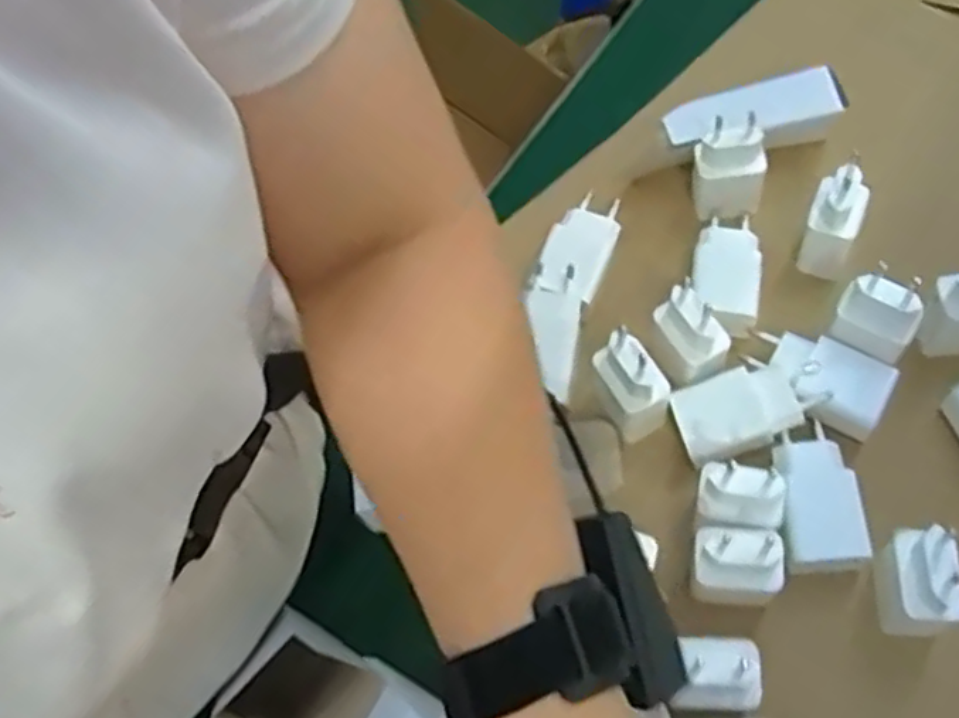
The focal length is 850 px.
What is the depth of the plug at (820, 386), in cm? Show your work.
Edge pixels: (757, 338), (890, 397)
Actual size ≈ 7.8 cm
Size in pixels = √((890 - 757)² + (397 - 338)²) = 145 px
Distance from the camera = focal length × actual size / size in pixels = 850 × 7.8 / 145 = 45.7 cm
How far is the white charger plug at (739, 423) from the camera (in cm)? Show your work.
Edge pixels: (684, 449), (809, 404)
Actual size ≈ 7.1 cm
Size in pixels = √((809 - 684)² + (449 - 404)²) = 133 px
Distance from the camera = focal length × actual size / size in pixels = 850 × 7.1 / 133 = 45.4 cm
